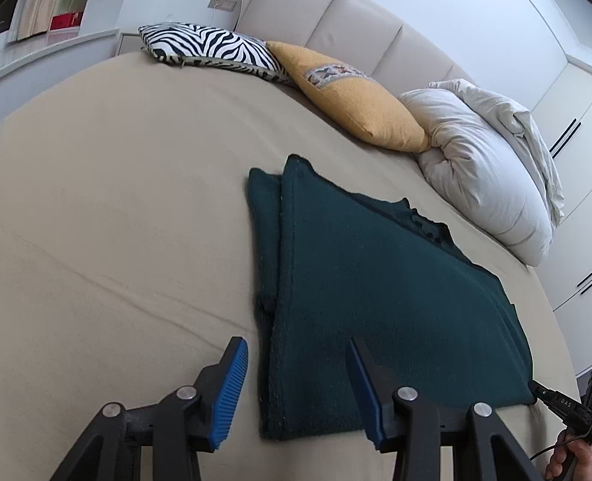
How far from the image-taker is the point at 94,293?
0.372 feet

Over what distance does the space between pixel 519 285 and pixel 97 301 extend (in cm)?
84.1

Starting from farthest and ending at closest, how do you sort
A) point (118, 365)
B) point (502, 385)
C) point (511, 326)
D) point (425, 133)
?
point (425, 133), point (511, 326), point (502, 385), point (118, 365)

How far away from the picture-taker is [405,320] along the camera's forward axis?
7.75 inches

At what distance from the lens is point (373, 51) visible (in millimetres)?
1258

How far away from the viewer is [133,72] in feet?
1.058

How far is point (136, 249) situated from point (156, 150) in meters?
0.118

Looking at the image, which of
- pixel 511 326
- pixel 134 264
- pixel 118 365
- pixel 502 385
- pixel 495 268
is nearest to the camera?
pixel 118 365

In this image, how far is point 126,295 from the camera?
0.123 meters

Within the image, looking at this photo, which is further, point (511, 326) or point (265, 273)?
point (511, 326)

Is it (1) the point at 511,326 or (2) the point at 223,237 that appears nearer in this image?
(2) the point at 223,237

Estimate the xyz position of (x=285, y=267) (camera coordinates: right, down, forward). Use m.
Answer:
(-0.007, 0.018, 0.174)

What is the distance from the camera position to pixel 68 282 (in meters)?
0.108

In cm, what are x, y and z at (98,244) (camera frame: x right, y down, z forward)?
(-12.3, -0.1, 13.2)

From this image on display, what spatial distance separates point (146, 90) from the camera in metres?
0.291

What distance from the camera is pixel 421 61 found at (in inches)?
50.27

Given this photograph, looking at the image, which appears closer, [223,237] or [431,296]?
[223,237]

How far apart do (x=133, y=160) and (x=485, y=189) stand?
0.661 meters

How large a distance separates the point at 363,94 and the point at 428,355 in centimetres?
50.6

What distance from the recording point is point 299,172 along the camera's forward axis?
0.264m

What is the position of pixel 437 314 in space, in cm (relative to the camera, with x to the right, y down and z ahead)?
(13.7, 6.8, 22.3)

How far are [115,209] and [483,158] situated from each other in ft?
2.214

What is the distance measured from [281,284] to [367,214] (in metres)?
0.150
